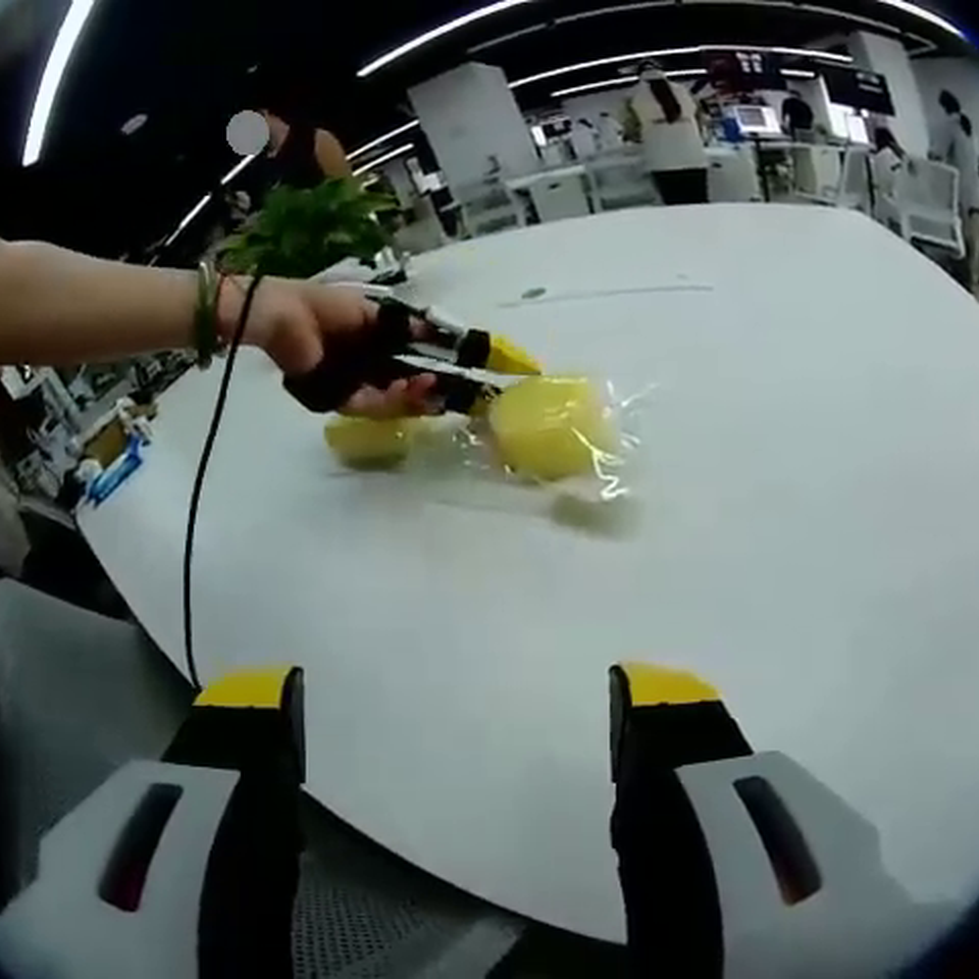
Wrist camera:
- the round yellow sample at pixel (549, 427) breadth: 7 centimeters
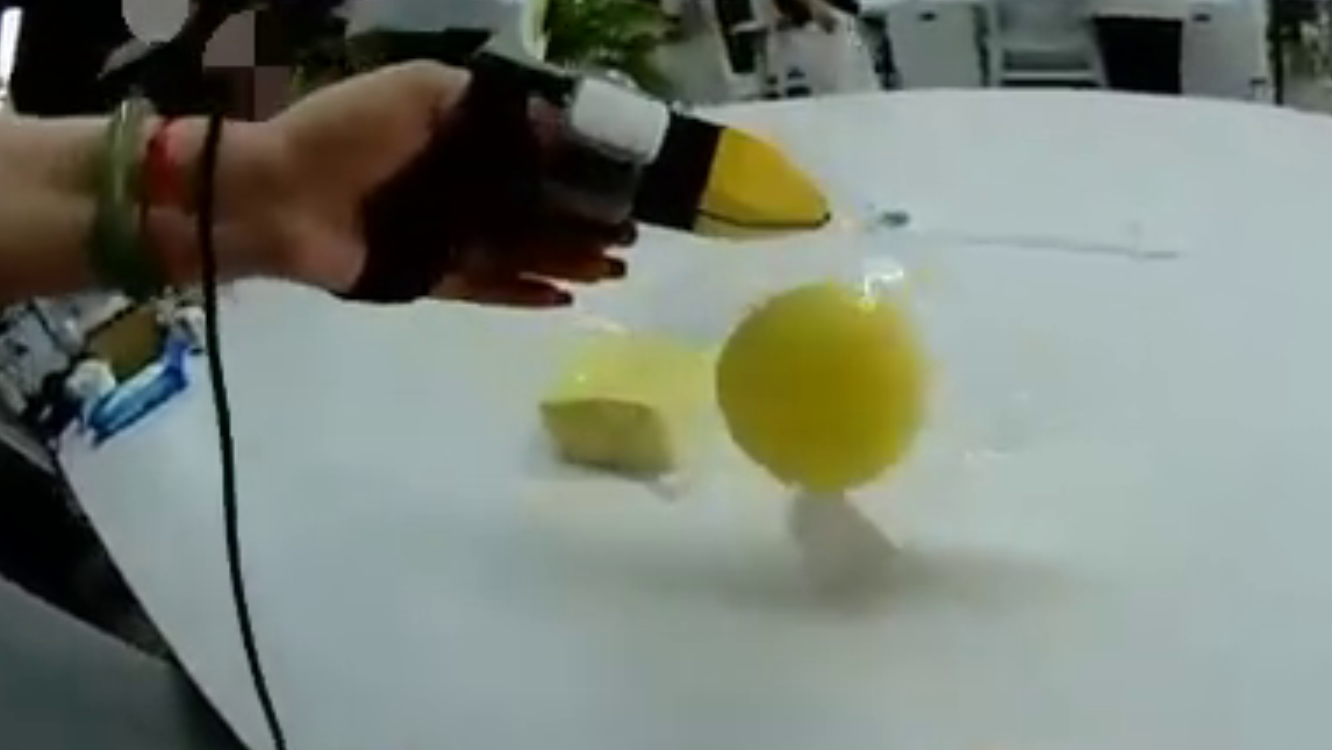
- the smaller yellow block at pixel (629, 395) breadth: 9 centimeters
